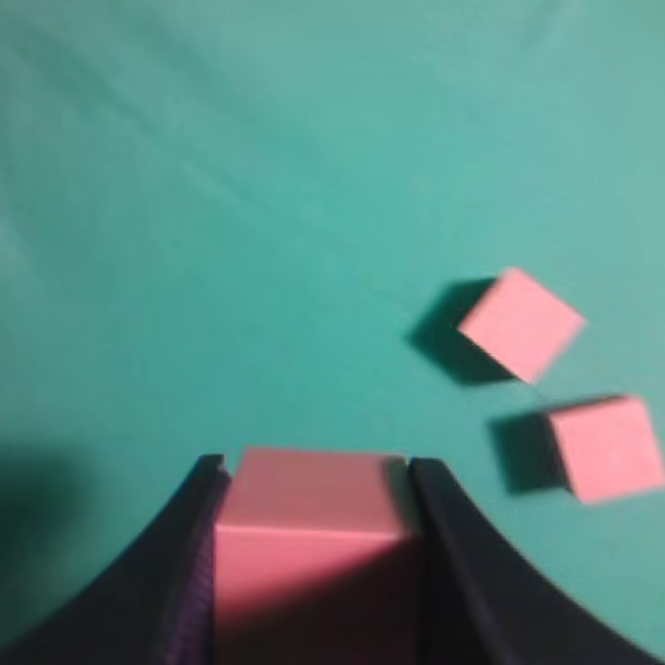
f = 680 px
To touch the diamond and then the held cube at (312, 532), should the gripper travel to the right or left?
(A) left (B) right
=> A
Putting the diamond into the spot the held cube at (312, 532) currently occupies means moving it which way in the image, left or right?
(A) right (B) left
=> B
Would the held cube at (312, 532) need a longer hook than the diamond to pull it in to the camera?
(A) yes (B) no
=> B
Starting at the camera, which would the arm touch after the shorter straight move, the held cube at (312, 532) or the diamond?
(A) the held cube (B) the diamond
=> A
